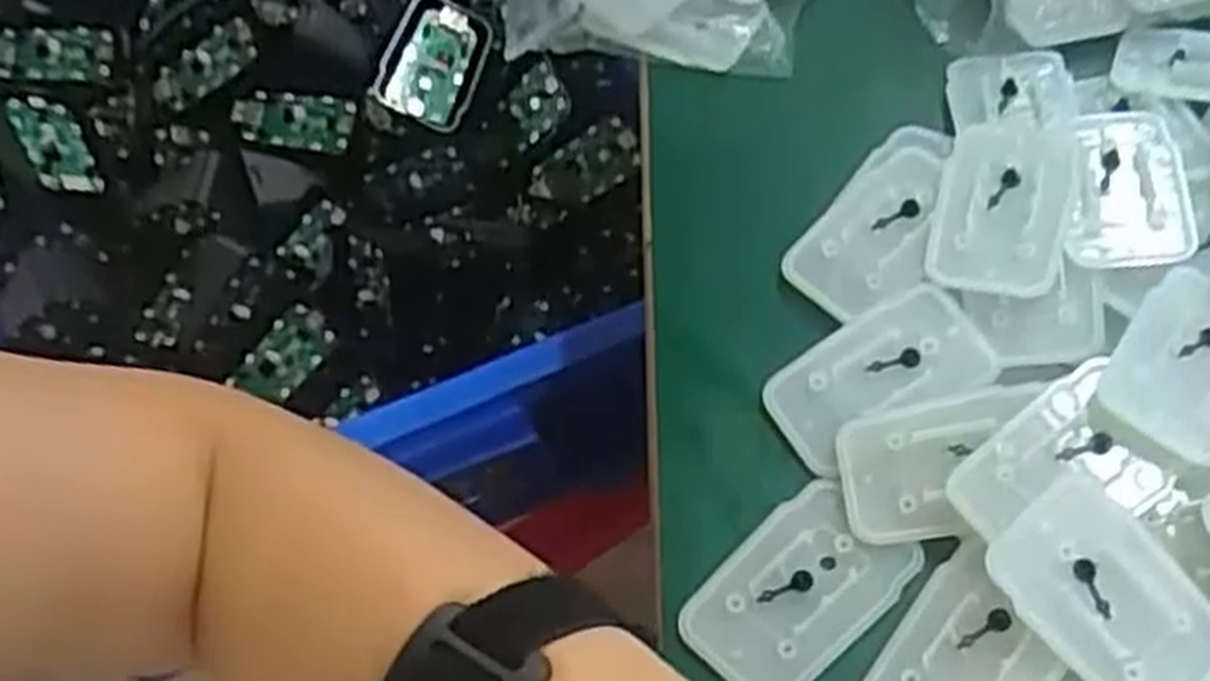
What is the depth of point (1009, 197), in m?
0.368
